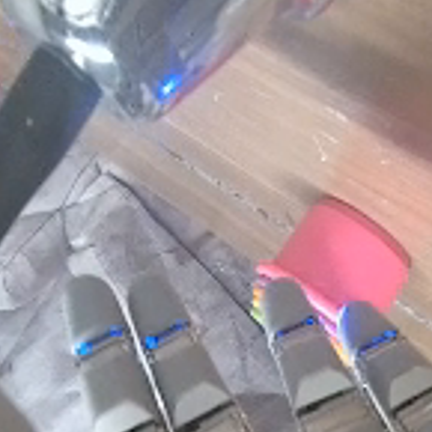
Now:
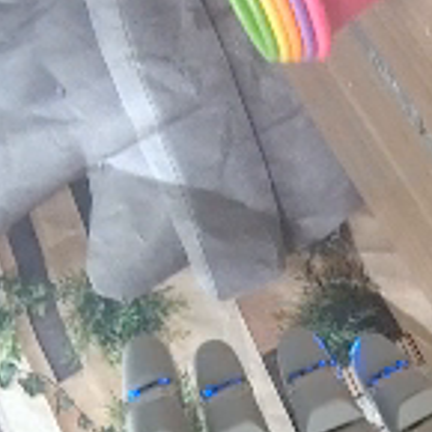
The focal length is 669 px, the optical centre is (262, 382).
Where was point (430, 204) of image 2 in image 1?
out of view
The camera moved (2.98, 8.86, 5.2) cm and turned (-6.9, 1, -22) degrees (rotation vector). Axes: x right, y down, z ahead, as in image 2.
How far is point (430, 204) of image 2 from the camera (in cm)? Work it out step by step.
In image 1: out of view, so can't triangulate
Depth by eye ≈ 41.6 cm
